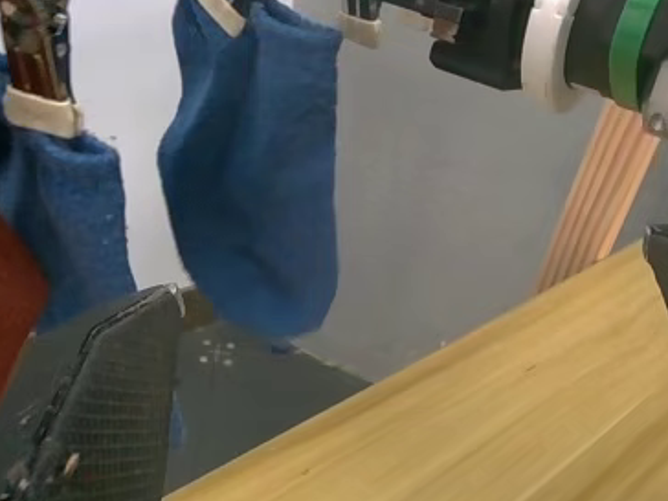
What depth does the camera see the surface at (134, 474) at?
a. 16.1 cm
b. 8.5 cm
b
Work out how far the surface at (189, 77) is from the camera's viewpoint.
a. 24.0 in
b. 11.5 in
b
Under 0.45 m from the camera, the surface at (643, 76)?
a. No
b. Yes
b
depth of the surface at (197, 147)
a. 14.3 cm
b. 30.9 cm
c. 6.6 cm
b
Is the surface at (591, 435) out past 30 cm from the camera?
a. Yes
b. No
a
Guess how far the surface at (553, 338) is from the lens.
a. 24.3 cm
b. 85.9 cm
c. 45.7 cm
c
